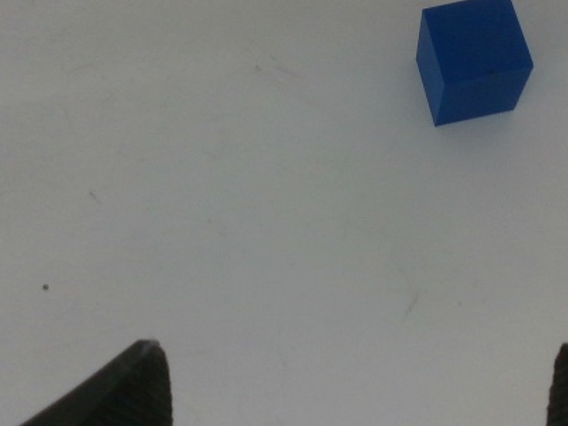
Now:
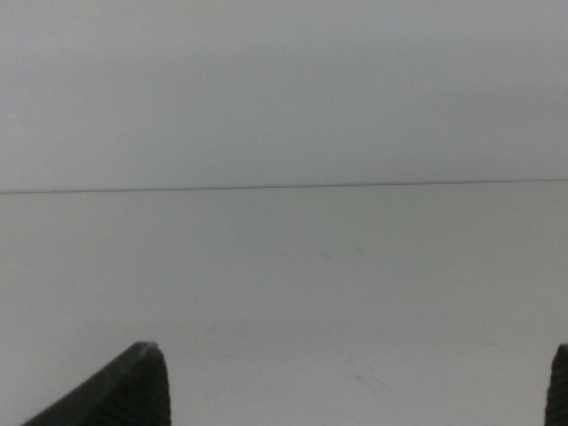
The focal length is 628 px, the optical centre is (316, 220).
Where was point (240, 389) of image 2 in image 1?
[108, 102]
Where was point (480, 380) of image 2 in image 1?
[406, 46]
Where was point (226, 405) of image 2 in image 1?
[93, 124]
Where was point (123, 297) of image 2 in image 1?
out of view
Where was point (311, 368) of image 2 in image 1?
[194, 64]
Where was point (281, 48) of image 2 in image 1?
out of view
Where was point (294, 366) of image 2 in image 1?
[173, 66]
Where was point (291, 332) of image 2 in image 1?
[164, 25]
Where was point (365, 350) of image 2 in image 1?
[260, 33]
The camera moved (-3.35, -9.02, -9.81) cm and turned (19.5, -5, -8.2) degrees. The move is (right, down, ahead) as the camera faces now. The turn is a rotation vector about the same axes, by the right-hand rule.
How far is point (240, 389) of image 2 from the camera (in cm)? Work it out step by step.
In image 1: (108, 102)
Lens distortion: small
Corrected for the turn = (108, 102) rotated by (-19.5, 5, 8.2) degrees = (173, 294)
Shift in y = 294 - 389 = -95 px
Pixels from centre = 294 - 220 = 74 px
Depth = (focal length * move down - pixels from centre * move ahead) / shift = (628 * (-9.02) - 74 * (-9.81)) / (-95) = (-5664.56 - (-725.94)) / (-95) = -4938.62 / (-95) = 52.0 cm
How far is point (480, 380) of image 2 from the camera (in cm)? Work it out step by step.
In image 1: (406, 46)
Lens distortion: small
Corrected for the turn = (406, 46) rotated by (-19.5, 5, 8.2) degrees = (468, 281)
Shift in y = 281 - 380 = -99 px
Pixels from centre = 281 - 220 = 61 px
Depth = (focal length * move down - pixels from centre * move ahead) / shift = (628 * (-9.02) - 61 * (-9.81)) / (-99) = (-5664.56 - (-598.41)) / (-99) = -5066.15 / (-99) = 51.2 cm
